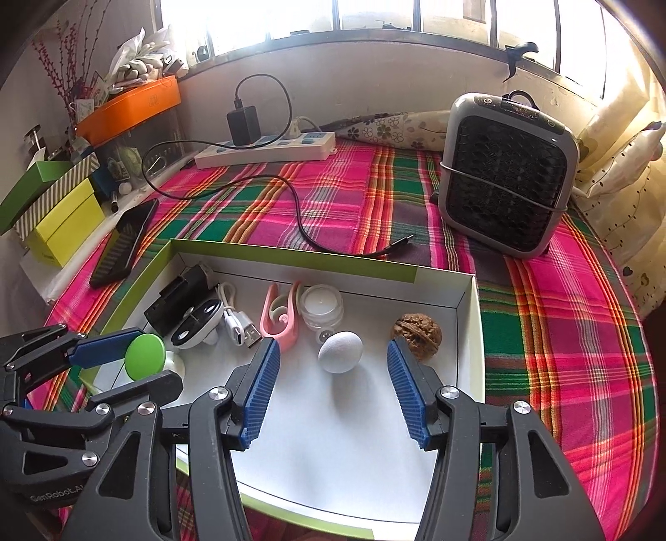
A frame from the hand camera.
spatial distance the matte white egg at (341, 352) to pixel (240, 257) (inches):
4.2
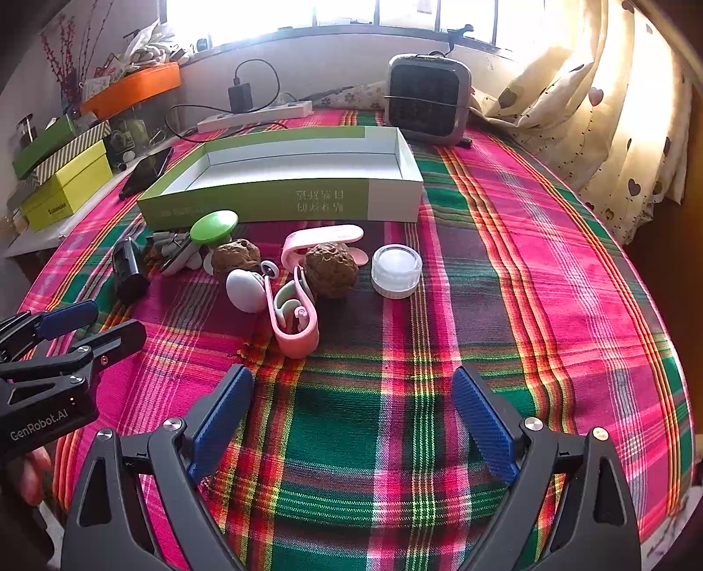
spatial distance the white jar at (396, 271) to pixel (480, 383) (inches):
2.8
